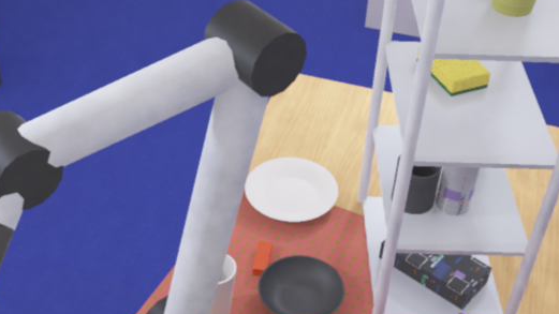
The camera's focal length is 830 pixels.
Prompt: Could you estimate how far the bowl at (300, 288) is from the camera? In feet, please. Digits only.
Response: 4.5

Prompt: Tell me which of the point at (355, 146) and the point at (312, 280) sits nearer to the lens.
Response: point at (312, 280)

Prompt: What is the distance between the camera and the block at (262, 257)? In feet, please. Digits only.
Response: 4.6

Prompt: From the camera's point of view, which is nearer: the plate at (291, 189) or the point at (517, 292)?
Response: point at (517, 292)

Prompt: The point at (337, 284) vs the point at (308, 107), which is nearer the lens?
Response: point at (337, 284)

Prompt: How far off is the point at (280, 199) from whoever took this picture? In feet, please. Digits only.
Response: 5.0

